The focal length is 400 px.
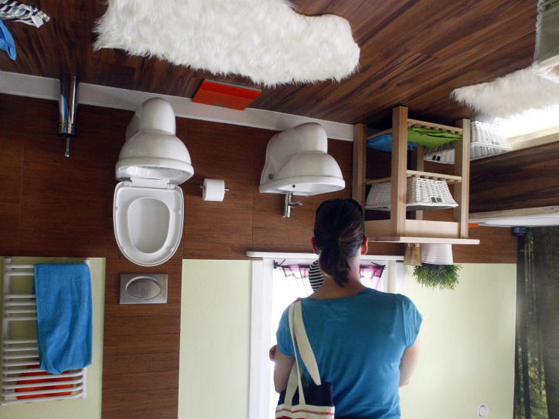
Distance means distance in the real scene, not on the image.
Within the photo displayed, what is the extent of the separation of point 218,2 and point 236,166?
42.0 inches

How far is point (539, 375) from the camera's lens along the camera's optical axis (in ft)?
9.79

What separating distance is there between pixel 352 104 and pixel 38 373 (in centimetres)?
199

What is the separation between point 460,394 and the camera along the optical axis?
294 centimetres

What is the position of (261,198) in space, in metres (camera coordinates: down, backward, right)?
(-0.06, -2.29, -0.10)

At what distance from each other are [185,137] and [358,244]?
121 cm

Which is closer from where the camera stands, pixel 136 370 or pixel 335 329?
pixel 335 329

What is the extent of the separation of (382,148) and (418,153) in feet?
0.73

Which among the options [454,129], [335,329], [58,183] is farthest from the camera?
[454,129]

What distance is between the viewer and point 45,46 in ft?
5.07

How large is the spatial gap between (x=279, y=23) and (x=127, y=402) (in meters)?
1.84

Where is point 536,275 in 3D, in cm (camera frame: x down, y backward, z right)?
(49, -306, 187)

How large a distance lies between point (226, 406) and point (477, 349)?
191 centimetres

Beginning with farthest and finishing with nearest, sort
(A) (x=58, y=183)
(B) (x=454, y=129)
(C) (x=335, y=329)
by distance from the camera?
1. (B) (x=454, y=129)
2. (A) (x=58, y=183)
3. (C) (x=335, y=329)

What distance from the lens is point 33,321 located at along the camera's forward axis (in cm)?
181

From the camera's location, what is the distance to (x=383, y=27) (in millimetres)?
1407

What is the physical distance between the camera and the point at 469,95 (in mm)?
1972

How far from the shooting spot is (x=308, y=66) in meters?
1.62

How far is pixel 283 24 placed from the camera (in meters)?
1.34

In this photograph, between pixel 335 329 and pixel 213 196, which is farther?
pixel 213 196

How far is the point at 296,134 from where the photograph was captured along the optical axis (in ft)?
6.70

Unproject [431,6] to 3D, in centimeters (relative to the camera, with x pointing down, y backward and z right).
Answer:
(-63, -128, 47)
